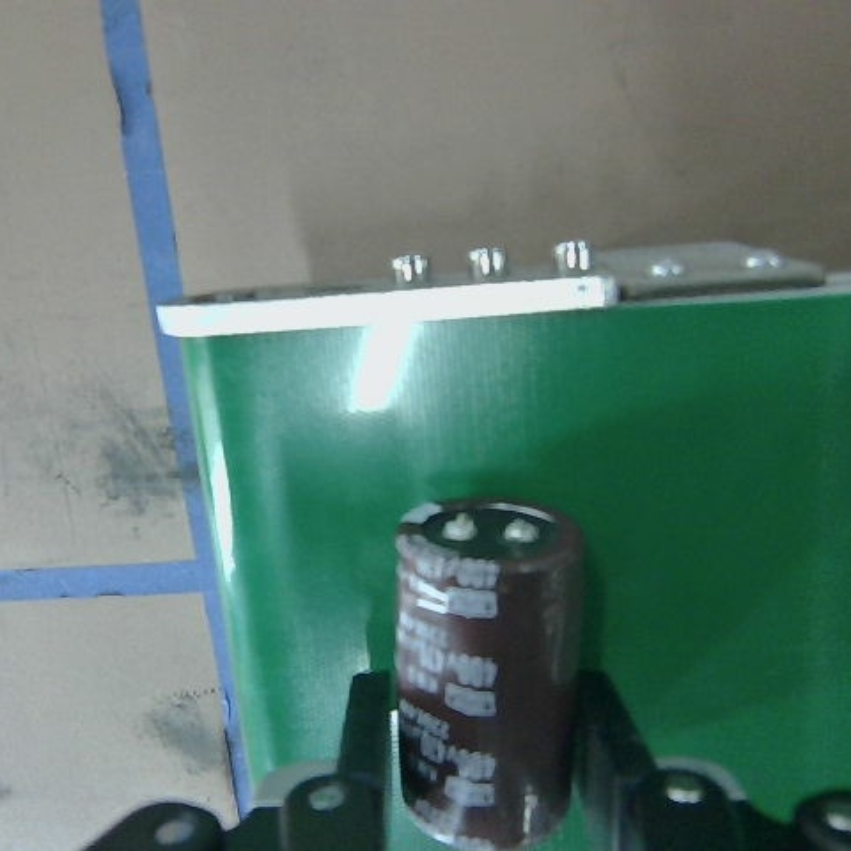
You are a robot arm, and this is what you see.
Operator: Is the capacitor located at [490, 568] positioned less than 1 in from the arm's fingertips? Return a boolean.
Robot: false
